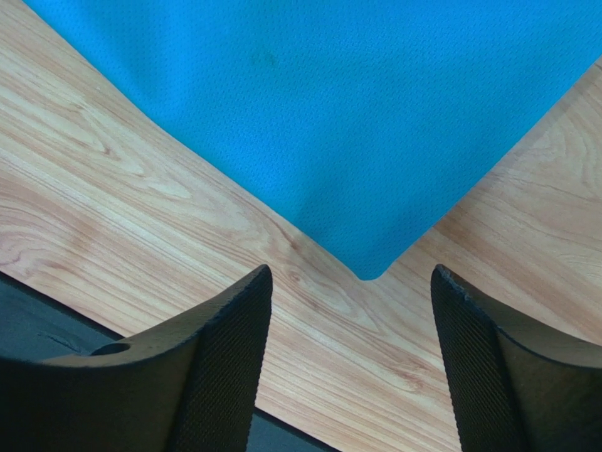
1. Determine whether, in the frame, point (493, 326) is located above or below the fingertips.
below
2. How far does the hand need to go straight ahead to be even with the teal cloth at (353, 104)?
32 mm
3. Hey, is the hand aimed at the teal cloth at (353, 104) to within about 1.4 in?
no
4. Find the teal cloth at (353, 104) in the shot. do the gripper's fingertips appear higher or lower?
lower
